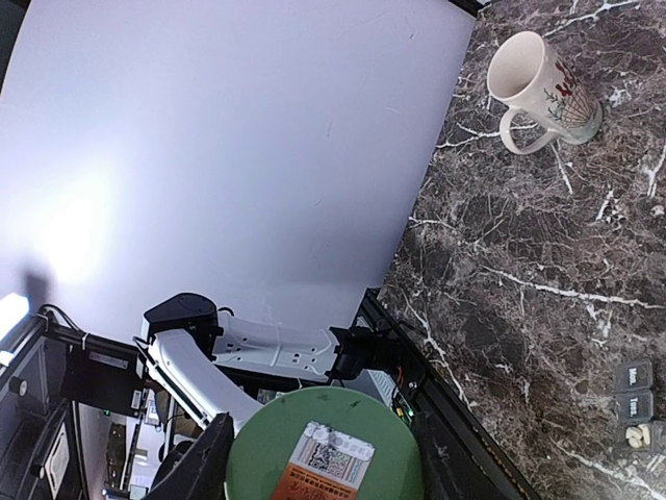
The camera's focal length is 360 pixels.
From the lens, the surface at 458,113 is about 25.0 inches away.
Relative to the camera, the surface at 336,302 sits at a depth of 31.8 inches.
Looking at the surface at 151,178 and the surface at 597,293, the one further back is the surface at 151,178.
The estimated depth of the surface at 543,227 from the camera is 15.8 inches.
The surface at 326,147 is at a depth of 27.5 inches.
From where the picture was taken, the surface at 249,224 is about 28.0 inches away.
